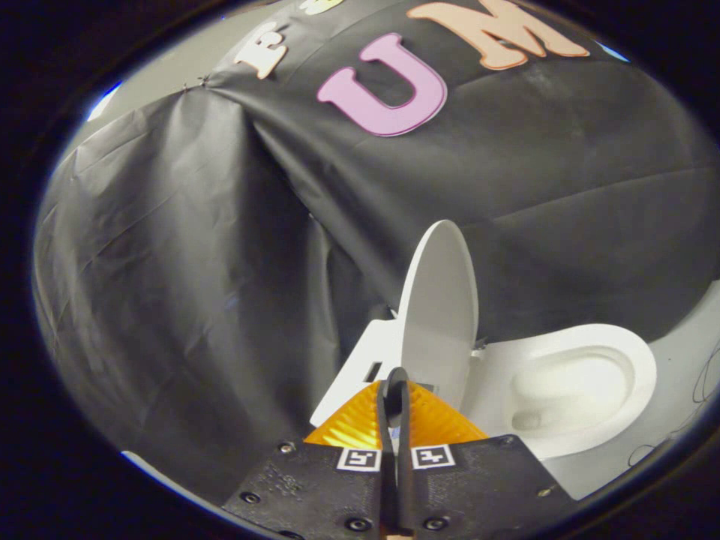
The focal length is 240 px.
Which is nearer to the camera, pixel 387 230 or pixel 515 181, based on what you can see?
pixel 515 181

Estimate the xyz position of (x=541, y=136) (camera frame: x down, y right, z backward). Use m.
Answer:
(-0.310, 0.334, -0.295)

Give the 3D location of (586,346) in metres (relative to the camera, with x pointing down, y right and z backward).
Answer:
(0.190, 0.474, -0.314)

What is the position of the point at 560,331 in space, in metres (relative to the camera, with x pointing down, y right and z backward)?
(0.172, 0.472, -0.410)

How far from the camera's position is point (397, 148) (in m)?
0.484

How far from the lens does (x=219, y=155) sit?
0.495 m

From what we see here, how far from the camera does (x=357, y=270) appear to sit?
24.22 inches

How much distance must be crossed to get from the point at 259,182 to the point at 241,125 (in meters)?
0.271

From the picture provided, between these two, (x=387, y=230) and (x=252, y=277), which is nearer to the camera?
(x=252, y=277)

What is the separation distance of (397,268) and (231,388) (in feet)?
1.729

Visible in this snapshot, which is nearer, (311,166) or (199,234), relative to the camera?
(199,234)

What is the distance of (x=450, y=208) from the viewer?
50.7cm

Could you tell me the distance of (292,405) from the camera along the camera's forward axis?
451mm

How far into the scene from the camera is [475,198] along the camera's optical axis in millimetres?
458

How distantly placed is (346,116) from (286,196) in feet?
0.914

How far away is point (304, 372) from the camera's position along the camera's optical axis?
1.613 feet

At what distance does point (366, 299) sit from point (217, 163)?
581mm

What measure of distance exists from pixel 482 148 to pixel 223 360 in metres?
0.734

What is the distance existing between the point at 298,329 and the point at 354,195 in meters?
0.392

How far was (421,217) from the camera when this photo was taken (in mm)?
557

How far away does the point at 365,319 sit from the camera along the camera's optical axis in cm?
58.9
